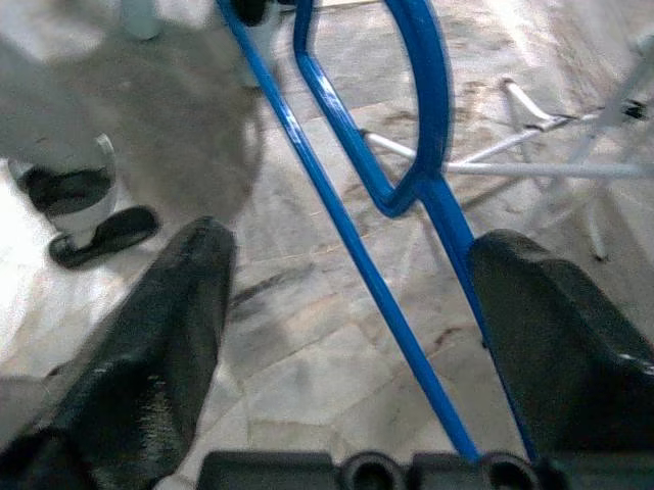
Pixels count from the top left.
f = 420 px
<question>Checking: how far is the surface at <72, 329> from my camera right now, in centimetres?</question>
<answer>Estimated at 69 centimetres.</answer>
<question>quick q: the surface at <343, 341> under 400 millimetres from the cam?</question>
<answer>no</answer>
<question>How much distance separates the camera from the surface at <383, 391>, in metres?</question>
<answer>The depth is 0.84 metres.</answer>
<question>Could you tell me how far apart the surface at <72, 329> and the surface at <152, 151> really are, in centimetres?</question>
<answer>Around 37 centimetres.</answer>
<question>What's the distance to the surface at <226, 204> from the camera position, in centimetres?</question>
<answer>About 85 centimetres from the camera.</answer>
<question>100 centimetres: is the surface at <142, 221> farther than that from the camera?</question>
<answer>no</answer>
